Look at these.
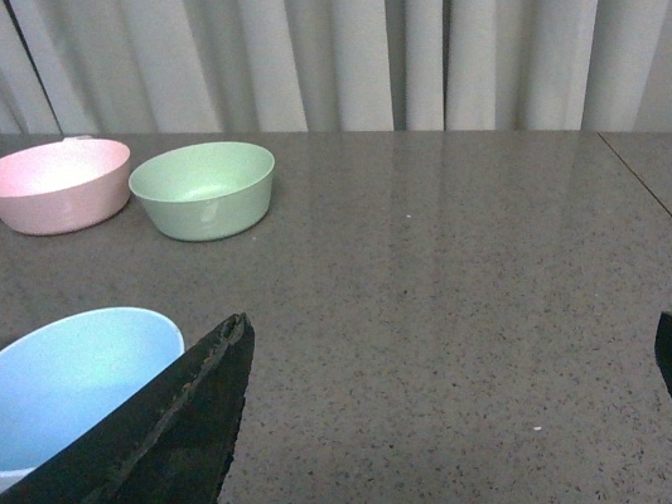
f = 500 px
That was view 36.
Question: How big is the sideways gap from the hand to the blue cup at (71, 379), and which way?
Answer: 15.0 cm left.

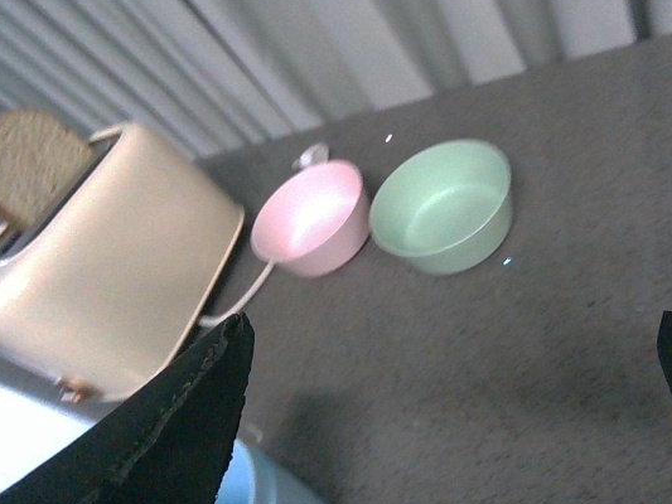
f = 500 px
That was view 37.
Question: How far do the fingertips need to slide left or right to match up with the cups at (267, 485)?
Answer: 7.3 cm left.

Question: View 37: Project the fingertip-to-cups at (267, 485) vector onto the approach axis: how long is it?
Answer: 6.7 cm.

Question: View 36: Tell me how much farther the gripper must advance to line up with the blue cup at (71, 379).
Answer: 7.2 cm.

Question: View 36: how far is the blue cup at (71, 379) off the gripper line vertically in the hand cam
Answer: 10.0 cm down.

